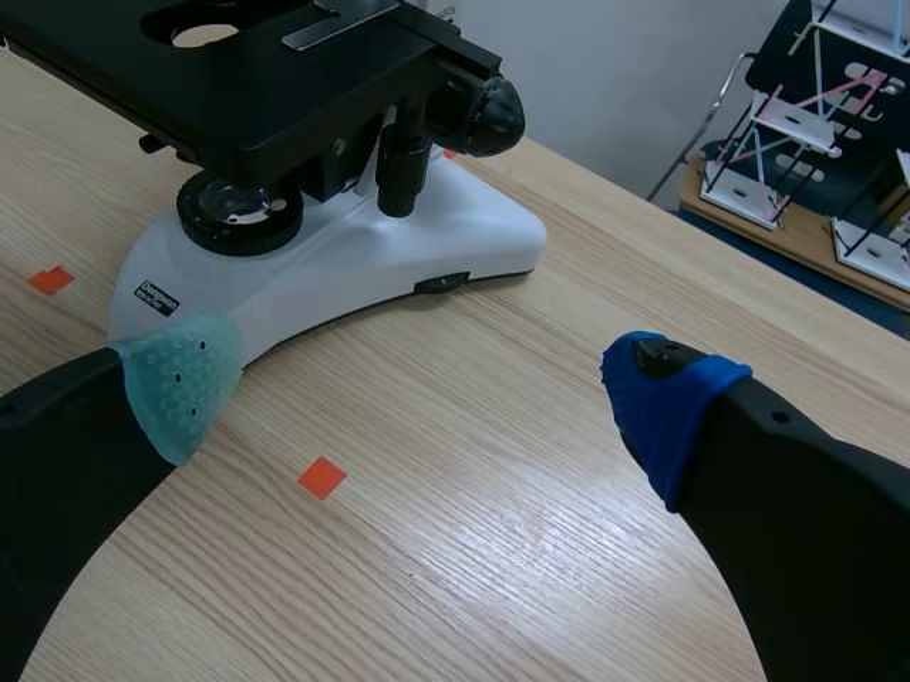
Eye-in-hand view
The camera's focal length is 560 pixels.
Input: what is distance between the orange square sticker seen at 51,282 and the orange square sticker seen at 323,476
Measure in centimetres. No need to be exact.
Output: ~21 cm
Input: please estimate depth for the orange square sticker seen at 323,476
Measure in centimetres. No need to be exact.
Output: ~31 cm
